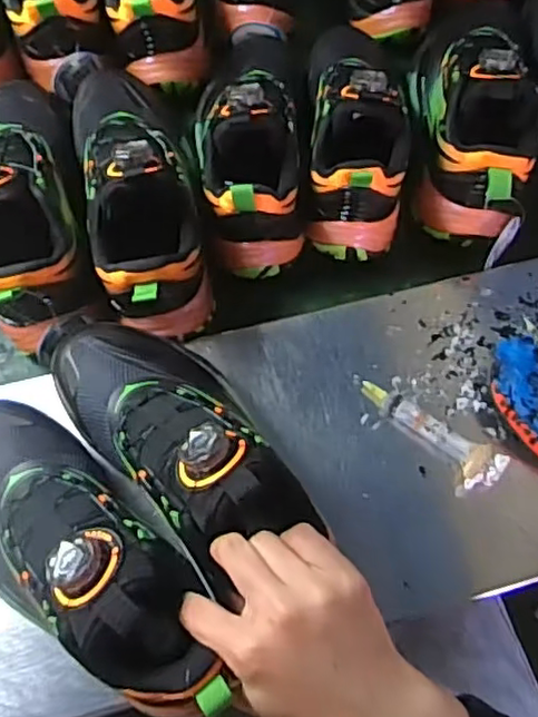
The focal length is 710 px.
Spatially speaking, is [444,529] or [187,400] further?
[444,529]

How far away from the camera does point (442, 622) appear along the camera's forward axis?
0.52 metres

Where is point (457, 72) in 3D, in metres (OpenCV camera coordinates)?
(0.152, -0.232, 0.558)

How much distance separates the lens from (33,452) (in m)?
0.46

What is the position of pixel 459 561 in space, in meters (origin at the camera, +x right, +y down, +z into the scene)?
(0.144, 0.154, 0.530)

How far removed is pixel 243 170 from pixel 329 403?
0.19 m

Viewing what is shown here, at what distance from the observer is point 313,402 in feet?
1.74

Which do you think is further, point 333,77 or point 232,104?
point 333,77

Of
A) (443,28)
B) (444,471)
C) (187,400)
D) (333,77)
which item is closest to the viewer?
(187,400)

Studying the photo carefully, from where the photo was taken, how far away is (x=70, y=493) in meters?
0.42

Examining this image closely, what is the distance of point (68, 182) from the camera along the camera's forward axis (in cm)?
58.4

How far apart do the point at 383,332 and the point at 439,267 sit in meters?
0.09

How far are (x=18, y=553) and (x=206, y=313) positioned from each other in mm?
229

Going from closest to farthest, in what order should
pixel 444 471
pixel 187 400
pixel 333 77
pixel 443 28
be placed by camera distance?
1. pixel 187 400
2. pixel 444 471
3. pixel 333 77
4. pixel 443 28

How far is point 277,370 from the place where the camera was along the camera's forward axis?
53.9cm

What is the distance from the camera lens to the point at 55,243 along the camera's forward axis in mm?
514

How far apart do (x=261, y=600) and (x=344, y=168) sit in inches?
12.09

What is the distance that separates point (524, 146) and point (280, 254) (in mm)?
218

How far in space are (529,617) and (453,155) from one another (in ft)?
2.92

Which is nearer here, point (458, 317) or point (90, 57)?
point (458, 317)

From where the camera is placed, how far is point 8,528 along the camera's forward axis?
422 mm

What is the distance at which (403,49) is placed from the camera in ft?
2.25

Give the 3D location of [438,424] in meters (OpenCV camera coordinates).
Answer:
(0.122, 0.048, 0.503)
